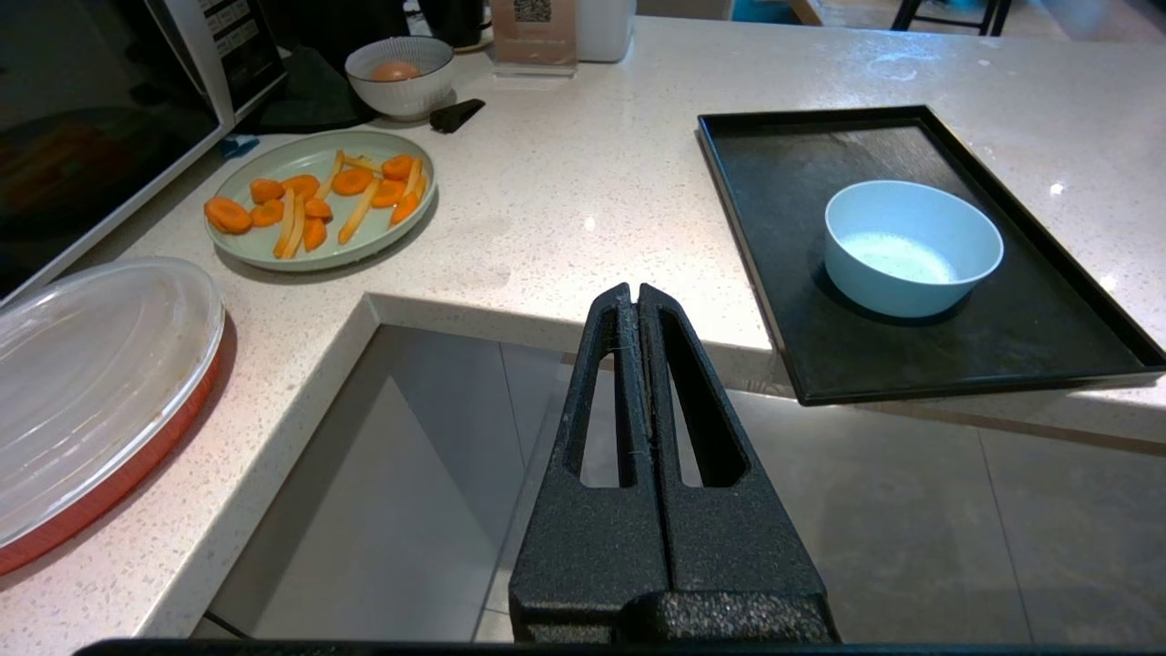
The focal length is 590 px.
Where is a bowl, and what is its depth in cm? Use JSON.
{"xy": [913, 246], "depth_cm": 47.4}
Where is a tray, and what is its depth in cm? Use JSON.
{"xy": [764, 181], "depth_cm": 54.7}
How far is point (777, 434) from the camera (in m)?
1.311
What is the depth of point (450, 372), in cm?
70.1
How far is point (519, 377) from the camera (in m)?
0.990
